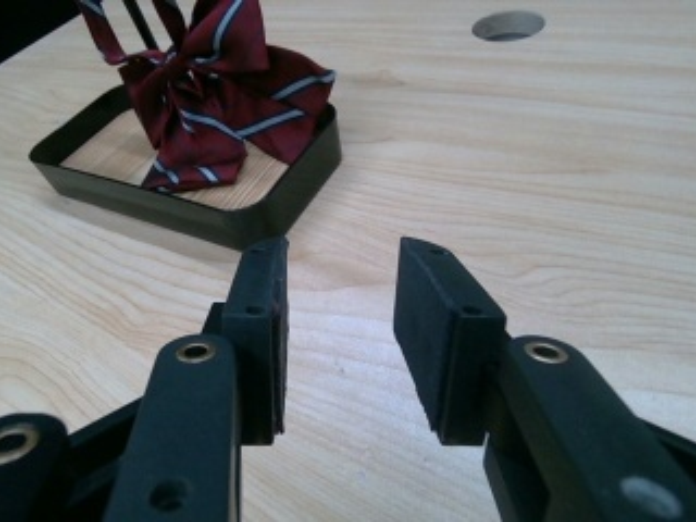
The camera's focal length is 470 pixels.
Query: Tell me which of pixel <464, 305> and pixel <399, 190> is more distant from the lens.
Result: pixel <399, 190>
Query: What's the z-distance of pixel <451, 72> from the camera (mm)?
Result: 327
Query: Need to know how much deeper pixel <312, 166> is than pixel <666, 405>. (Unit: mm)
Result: 87
